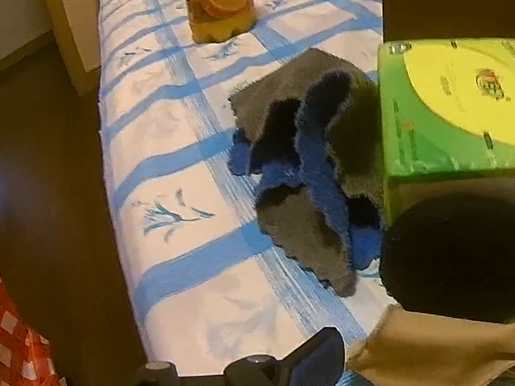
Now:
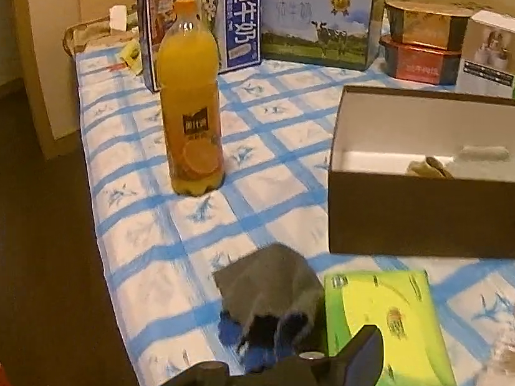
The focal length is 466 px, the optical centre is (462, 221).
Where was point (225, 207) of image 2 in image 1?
[254, 43]
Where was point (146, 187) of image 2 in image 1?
[162, 42]
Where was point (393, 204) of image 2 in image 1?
out of view
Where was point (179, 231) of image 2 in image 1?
[194, 71]
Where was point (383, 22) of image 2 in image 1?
out of view
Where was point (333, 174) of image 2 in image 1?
out of view
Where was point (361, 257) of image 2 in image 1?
hidden
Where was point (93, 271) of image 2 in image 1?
hidden
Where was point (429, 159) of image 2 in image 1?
out of view
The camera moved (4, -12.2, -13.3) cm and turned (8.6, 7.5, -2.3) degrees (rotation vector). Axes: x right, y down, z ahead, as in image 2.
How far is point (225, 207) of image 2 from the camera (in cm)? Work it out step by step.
Match in image 1: (254, 43)
Lens distortion: too large to triangulate
Depth by eye ~ 57.9 cm
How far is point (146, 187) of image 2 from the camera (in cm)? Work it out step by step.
Match in image 1: (162, 42)
Lens distortion: too large to triangulate
Depth by eye ~ 57.4 cm
